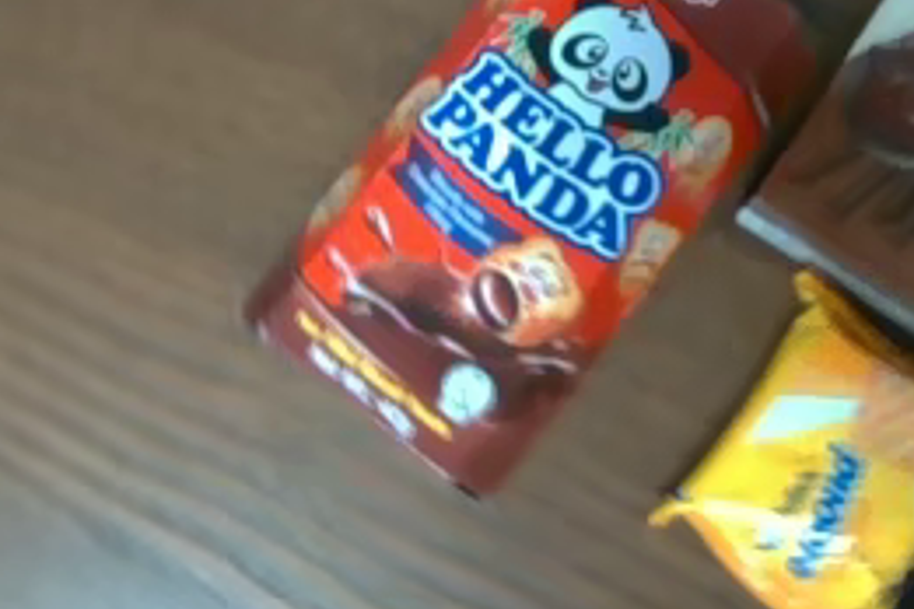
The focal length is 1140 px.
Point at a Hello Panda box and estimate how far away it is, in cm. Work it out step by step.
Location: (576, 127)
Endpoints: (415, 84), (658, 274)
Size in pixels = sqrt((658 - 415)**2 + (274 - 84)**2) = 308 px
Physical size ~ 7.6 cm
Depth = focal length * physical size / size in pixels = 1140 * 7.6 / 308 = 28.1 cm
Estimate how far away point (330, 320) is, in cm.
27.2
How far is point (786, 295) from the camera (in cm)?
30.2
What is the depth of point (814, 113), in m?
0.285
